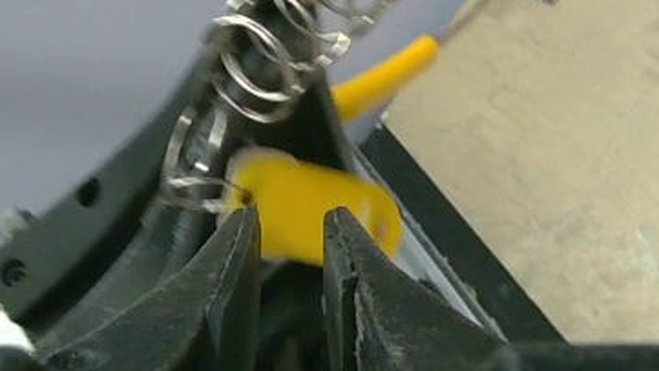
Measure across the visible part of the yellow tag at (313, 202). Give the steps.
True size ≈ 2.4 cm
Edge pixels: (307, 261), (318, 167)
Apparent size = √((318 − 307)² + (261 − 167)²) = 95 px
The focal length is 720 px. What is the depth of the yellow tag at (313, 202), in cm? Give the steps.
Distance = focal length × true size ÷ apparent size = 720 × 2.4 ÷ 95 = 18.2 cm
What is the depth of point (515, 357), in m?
0.036
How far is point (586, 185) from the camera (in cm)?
47.3
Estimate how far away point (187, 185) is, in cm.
17.2
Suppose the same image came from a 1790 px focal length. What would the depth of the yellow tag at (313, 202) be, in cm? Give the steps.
Distance = focal length × true size ÷ apparent size = 1790 × 2.4 ÷ 95 = 45.2 cm
